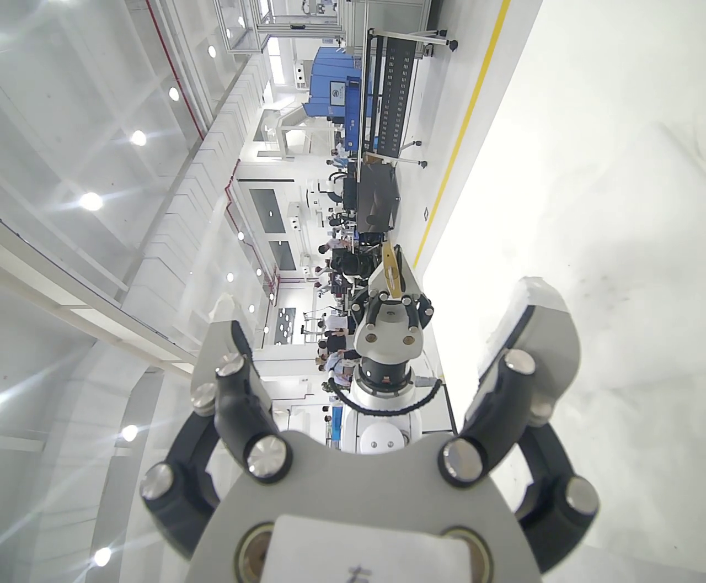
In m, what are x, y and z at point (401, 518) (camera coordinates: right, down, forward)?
(0.010, 0.056, 0.058)

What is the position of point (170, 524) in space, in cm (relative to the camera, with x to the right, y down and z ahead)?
(-5.2, 6.9, 6.6)

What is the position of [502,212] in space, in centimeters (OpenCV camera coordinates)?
(23.6, -10.5, 42.2)

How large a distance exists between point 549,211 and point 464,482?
35.9cm

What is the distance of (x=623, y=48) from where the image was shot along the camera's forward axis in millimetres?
213

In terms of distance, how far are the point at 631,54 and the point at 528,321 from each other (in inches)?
11.99

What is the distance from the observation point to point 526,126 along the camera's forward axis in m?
0.358

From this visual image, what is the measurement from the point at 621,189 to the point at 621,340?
14.0cm

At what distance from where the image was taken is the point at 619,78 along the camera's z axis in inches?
8.75

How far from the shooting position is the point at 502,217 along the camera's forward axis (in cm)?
42.2

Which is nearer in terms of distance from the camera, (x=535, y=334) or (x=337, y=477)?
(x=337, y=477)

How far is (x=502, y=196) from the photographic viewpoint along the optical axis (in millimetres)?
422

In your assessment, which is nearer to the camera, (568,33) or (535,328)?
(535,328)

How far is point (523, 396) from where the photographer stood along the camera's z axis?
8.3 cm

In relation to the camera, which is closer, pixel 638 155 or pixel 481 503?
pixel 481 503

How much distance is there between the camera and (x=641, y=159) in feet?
0.691

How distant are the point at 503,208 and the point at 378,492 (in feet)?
1.491

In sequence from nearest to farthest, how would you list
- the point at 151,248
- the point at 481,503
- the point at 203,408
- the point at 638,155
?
the point at 481,503
the point at 203,408
the point at 638,155
the point at 151,248

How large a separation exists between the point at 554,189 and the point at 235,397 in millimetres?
389

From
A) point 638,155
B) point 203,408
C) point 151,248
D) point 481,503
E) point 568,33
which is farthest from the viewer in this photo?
point 151,248

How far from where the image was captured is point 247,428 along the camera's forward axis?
0.256 feet

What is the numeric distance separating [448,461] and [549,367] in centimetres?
5.4

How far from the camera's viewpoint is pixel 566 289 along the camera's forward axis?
29.6 centimetres
